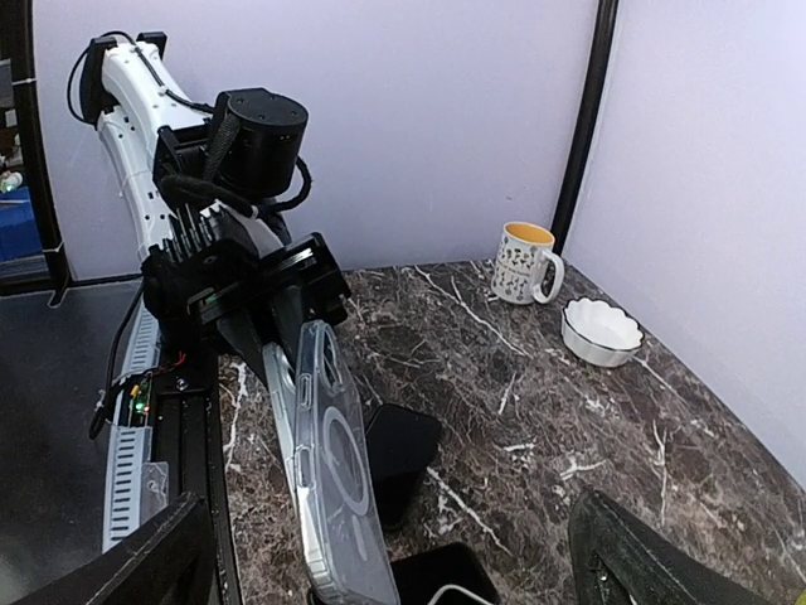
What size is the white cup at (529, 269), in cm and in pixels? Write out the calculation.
Actual size ≈ 13.6 cm
Opposite edges: (522, 304), (538, 225)
Size in pixels = √((538 - 522)² + (304 - 225)²) = 81 px
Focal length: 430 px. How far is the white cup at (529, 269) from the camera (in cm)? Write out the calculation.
Distance = focal length · actual size / size in pixels = 430 · 13.6 / 81 = 72.2 cm
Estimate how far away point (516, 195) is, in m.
0.862
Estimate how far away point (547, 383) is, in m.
0.551
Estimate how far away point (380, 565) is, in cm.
17.0
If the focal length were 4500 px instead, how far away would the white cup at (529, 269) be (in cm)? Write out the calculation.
Distance = focal length · actual size / size in pixels = 4500 · 13.6 / 81 = 755.6 cm
